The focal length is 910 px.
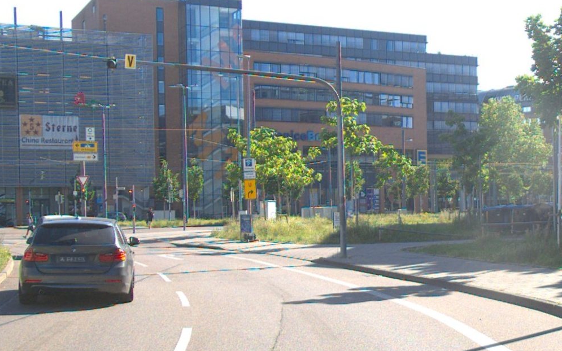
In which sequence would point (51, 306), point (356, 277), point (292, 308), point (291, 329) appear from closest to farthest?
point (291, 329)
point (292, 308)
point (51, 306)
point (356, 277)

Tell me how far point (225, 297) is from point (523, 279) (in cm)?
564

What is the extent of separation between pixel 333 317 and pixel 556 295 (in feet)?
11.8

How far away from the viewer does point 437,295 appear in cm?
1619

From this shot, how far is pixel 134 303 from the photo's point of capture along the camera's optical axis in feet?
50.8

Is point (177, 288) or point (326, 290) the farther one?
point (177, 288)

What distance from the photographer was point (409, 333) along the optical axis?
36.4 feet

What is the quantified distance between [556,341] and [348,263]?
1581cm

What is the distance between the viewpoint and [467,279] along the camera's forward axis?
18.2 m

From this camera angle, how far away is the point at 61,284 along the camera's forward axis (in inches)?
568

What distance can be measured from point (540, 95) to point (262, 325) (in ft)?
42.9

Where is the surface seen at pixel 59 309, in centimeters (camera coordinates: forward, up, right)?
(1489, -203, -348)

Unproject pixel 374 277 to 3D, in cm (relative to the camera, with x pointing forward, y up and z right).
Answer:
(2136, -229, 221)

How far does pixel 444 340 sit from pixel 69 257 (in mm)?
6581

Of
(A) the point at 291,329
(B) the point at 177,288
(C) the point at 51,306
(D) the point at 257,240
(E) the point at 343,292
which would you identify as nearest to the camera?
(A) the point at 291,329

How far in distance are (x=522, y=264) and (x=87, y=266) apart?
35.2 ft

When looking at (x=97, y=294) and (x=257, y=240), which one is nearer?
(x=97, y=294)

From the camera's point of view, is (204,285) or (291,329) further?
(204,285)

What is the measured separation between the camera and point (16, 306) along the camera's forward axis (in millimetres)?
15551

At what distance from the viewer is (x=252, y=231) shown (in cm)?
4488

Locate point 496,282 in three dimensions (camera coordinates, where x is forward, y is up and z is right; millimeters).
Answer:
(16956, -1932, 4086)

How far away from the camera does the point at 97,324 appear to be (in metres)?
12.8

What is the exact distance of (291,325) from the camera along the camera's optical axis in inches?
481
